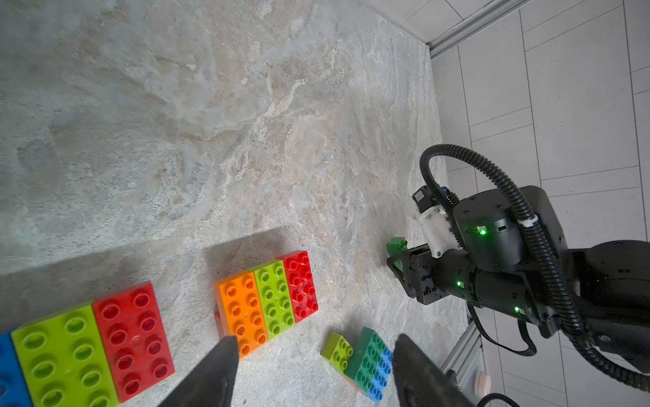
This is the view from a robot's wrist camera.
Scanning sideways across the image, starting from which edge, left or right, would the lego block seen at (127, 312) turn up sooner? Answer: left
In which direction, rightward or leftward from the camera, would a sideways sweep of the green brick seen at (269, 272) bring it into contact with the lego block seen at (127, 312)? Answer: leftward
